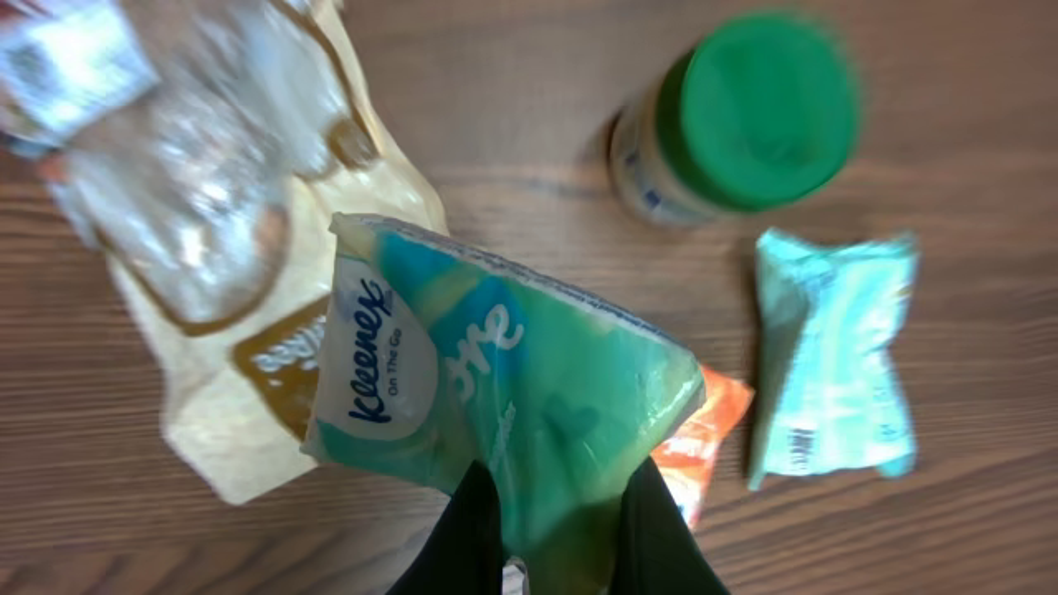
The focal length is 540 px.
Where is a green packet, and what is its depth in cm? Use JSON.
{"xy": [832, 290], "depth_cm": 23.5}
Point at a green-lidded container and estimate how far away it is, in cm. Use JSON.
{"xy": [736, 138], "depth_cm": 17.8}
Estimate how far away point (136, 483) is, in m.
0.234
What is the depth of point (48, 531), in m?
0.230
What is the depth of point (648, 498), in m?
0.070
